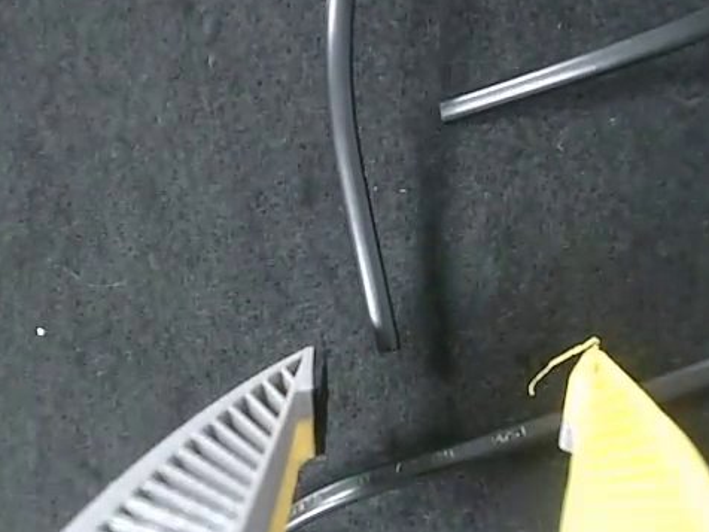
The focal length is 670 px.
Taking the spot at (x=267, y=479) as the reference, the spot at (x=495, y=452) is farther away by 4 centimetres.
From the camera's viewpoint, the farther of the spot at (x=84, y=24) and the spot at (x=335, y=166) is the spot at (x=84, y=24).
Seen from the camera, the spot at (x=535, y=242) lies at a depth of 14 centimetres.
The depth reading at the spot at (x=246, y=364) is 16 centimetres.
